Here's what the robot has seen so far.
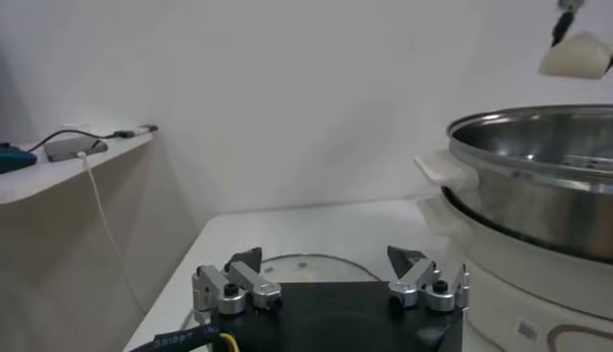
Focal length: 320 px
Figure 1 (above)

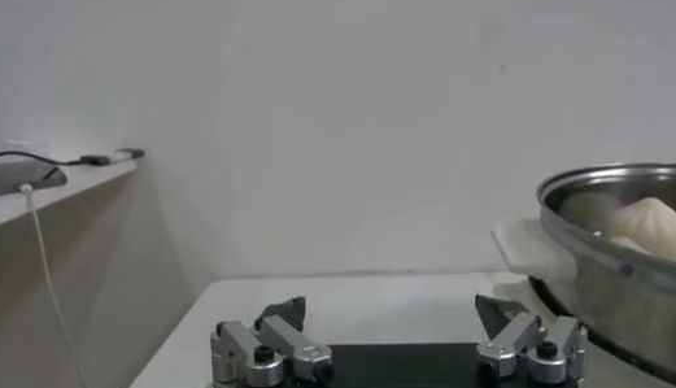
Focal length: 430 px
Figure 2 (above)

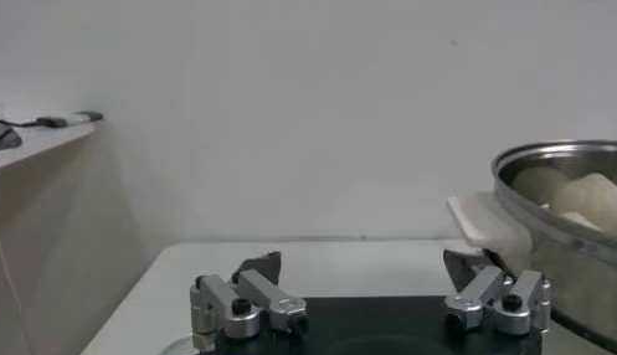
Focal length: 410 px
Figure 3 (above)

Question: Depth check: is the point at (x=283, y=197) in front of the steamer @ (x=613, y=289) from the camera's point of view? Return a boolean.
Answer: false

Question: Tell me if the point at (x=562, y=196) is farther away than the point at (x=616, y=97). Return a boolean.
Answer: false

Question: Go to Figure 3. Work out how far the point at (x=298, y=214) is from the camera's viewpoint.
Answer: approximately 69.5 centimetres

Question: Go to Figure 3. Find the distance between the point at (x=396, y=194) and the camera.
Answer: approximately 67.4 centimetres

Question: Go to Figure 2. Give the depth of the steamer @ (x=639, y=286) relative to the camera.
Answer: approximately 23.2 centimetres

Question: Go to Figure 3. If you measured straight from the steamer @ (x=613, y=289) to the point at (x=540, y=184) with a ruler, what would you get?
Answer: approximately 21.4 centimetres

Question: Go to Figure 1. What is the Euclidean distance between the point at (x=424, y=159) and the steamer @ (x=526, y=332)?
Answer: approximately 19.8 centimetres

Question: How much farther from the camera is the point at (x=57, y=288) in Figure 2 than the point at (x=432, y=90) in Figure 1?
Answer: 12.3 centimetres

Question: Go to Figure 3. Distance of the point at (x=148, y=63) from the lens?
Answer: approximately 62.4 centimetres

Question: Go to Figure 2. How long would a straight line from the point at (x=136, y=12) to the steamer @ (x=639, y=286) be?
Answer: approximately 67.3 centimetres

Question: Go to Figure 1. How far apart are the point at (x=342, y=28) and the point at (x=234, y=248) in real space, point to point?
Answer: approximately 46.7 centimetres

